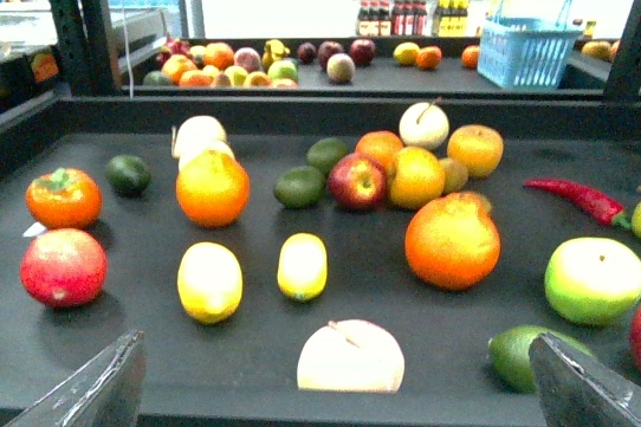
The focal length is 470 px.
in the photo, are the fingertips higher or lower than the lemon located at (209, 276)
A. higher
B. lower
B. lower
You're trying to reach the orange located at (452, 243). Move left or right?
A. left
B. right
B. right
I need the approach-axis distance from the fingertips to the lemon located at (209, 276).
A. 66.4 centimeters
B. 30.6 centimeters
B. 30.6 centimeters
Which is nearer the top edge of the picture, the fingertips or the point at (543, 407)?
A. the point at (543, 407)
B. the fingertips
B. the fingertips
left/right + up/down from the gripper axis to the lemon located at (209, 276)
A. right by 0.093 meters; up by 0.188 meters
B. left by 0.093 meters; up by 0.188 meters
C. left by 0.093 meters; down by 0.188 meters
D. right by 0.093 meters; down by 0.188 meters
C. left by 0.093 meters; down by 0.188 meters
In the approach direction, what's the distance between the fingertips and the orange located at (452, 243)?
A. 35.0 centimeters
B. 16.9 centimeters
A. 35.0 centimeters
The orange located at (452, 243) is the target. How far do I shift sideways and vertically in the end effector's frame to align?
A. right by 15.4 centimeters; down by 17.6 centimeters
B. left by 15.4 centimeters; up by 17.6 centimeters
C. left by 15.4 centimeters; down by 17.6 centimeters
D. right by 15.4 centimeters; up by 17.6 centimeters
A. right by 15.4 centimeters; down by 17.6 centimeters
